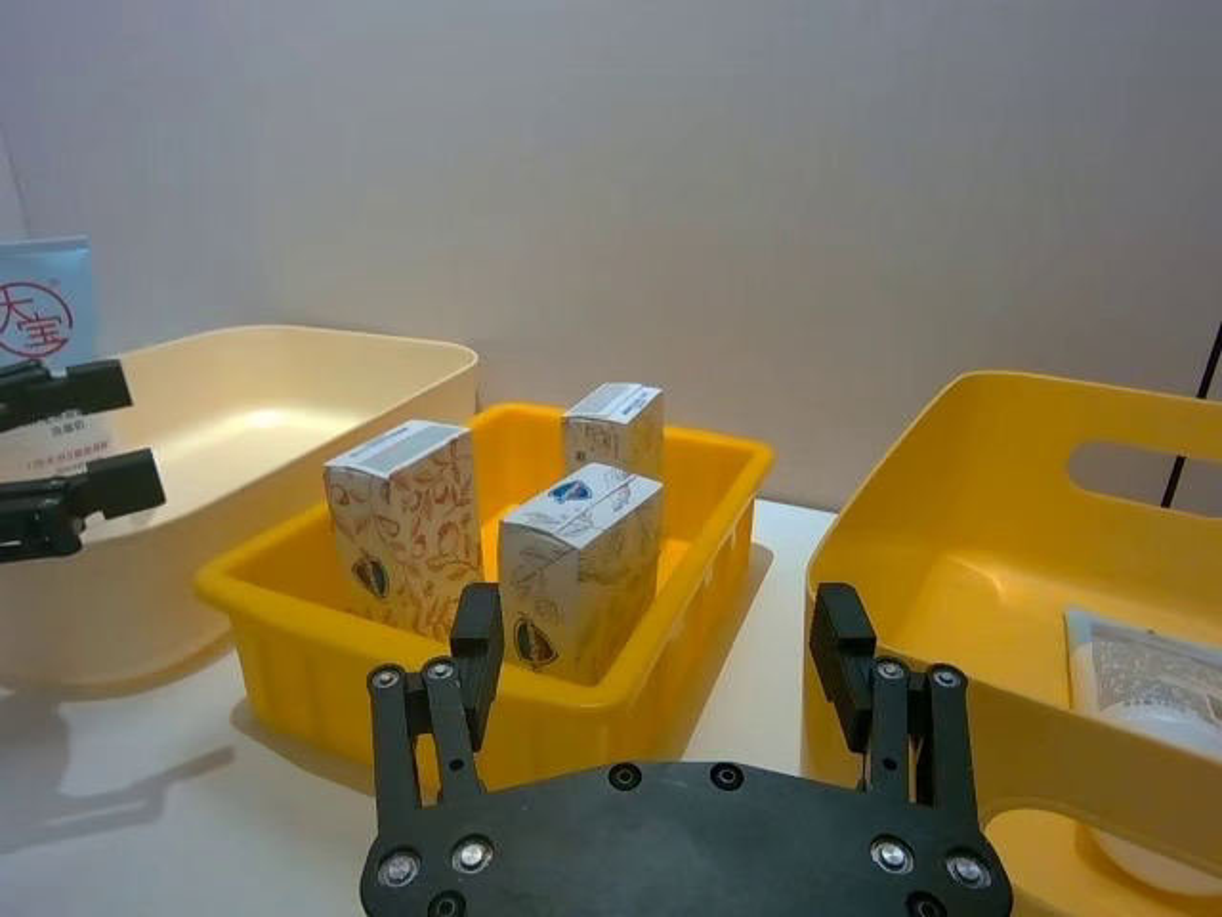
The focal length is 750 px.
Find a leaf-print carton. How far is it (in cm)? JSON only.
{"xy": [401, 491], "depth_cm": 30.6}
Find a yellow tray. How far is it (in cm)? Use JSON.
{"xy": [969, 539], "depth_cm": 43.1}
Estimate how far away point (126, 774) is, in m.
0.286
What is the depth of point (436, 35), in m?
0.502
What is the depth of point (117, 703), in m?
0.320
